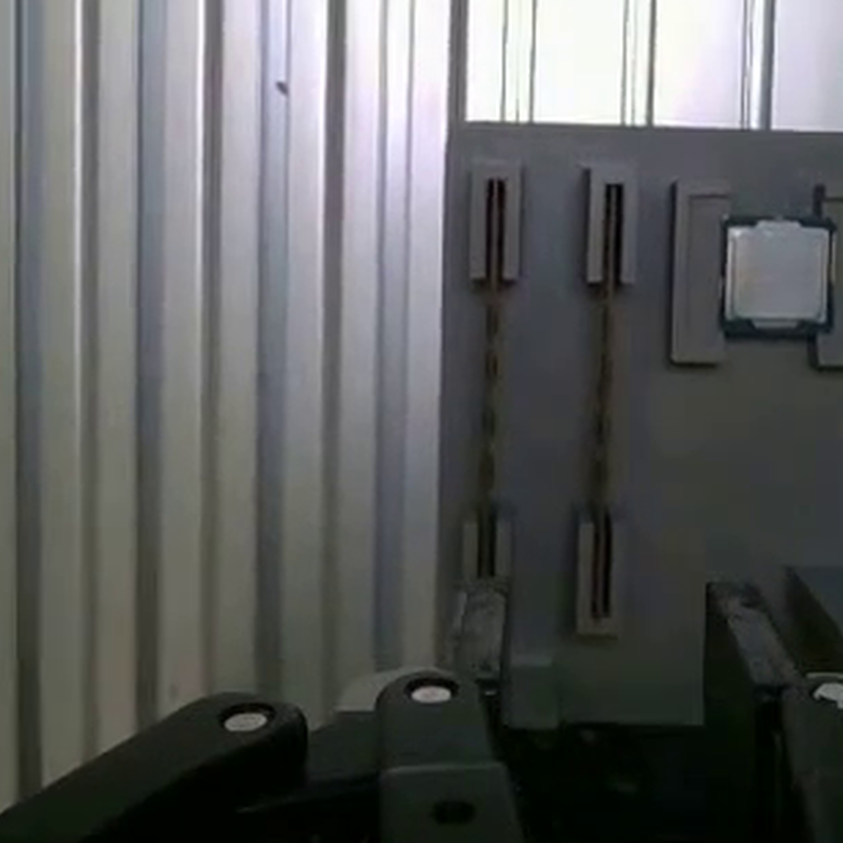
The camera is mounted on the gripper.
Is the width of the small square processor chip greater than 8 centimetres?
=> No.
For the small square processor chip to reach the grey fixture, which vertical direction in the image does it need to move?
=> Down.
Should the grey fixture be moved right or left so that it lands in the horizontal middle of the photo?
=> Left.
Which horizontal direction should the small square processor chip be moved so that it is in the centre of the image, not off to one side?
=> Left.
